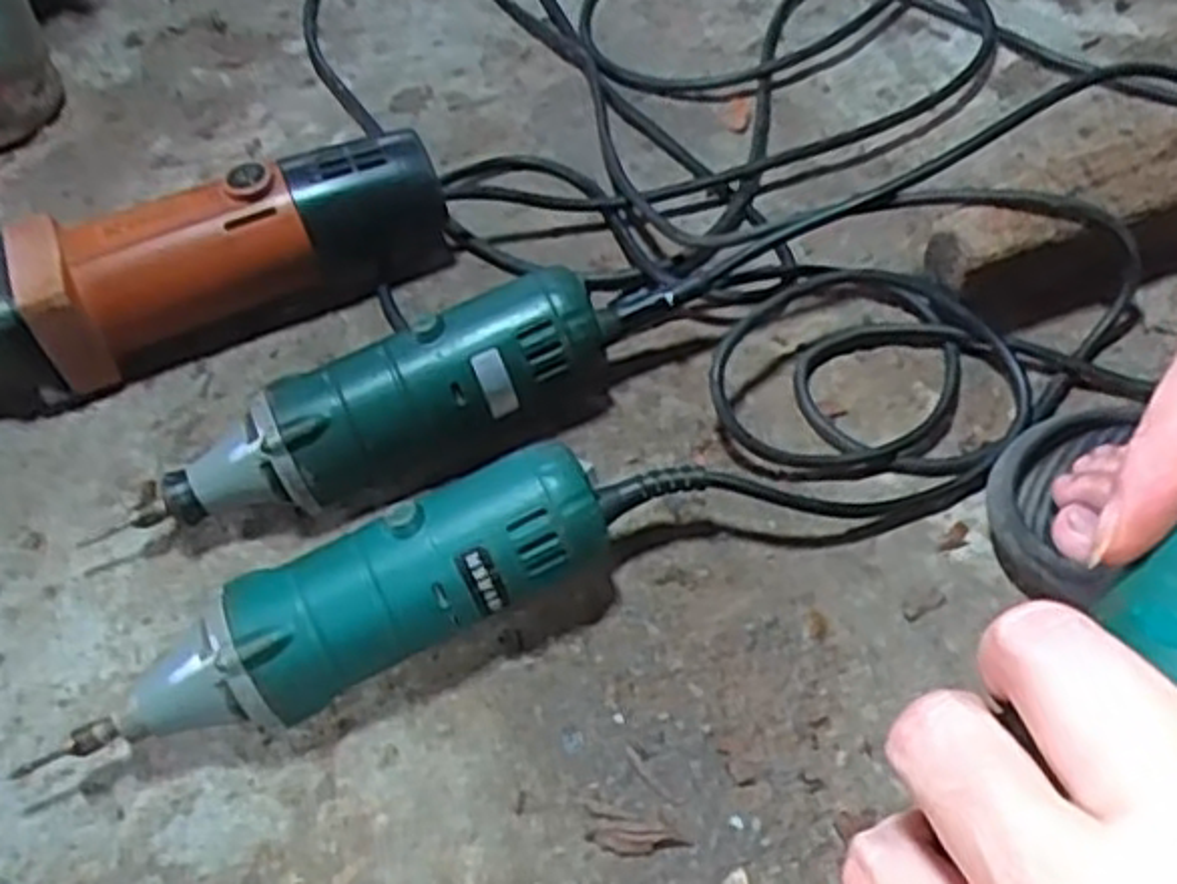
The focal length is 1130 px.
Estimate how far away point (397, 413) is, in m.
0.457
